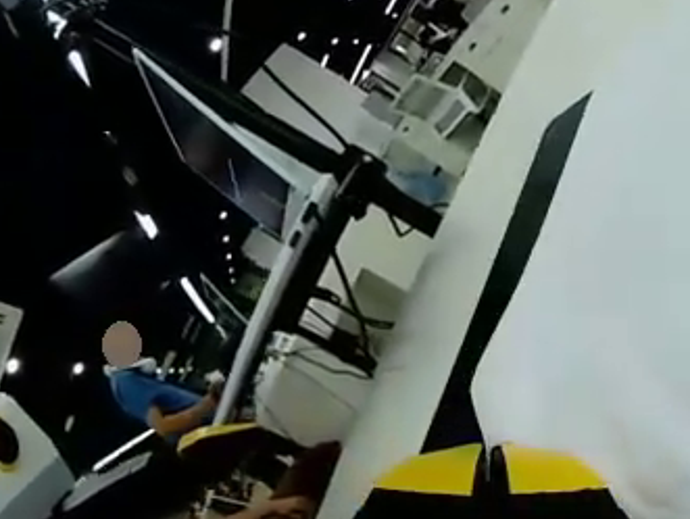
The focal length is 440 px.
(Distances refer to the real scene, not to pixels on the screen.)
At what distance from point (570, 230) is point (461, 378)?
0.10 meters

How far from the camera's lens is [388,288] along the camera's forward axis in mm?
1736

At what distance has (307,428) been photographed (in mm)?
1539

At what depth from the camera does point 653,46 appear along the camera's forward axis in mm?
208

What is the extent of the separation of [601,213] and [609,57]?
0.18 metres

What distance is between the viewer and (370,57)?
5.21 metres

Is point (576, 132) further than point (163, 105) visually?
No

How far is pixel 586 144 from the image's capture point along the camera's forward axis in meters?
0.23

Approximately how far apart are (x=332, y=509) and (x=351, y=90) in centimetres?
460.1

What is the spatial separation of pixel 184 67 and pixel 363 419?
15.24 inches

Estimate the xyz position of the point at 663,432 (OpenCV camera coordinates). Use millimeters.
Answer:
(85, 50, 92)

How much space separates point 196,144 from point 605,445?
0.52 meters

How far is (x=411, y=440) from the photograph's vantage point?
263mm

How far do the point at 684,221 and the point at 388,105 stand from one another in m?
3.76

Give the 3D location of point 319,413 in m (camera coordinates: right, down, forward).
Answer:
(-0.109, 0.534, 1.494)

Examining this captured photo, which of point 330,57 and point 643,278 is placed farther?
point 330,57

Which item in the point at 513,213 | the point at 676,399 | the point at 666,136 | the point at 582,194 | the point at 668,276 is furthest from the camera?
the point at 513,213

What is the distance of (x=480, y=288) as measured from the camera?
285 mm

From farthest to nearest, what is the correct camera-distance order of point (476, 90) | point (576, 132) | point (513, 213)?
point (476, 90), point (513, 213), point (576, 132)

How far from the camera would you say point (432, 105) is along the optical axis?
303.8 cm

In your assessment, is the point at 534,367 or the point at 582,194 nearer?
the point at 534,367

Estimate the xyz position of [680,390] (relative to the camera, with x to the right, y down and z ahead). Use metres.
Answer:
(0.091, 0.039, 0.093)

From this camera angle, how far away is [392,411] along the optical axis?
32.4 cm
